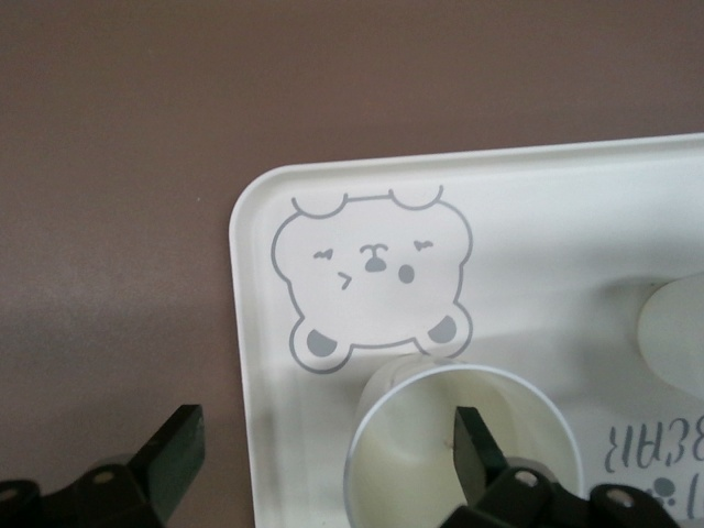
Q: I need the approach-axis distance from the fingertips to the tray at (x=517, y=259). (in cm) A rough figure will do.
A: The tray at (x=517, y=259): 7 centimeters.
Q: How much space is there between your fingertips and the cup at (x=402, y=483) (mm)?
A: About 68 millimeters straight-line.
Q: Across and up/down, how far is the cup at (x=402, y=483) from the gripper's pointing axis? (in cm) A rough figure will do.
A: Shift 3 centimeters right and 5 centimeters down.
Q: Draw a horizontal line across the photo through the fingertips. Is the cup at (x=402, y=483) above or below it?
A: In the photo, the cup at (x=402, y=483) is below the fingertips.
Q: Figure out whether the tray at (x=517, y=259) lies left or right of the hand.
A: From what I can see, right.
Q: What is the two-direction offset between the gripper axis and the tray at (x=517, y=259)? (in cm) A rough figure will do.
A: You'd move 10 centimeters right and 6 centimeters up.
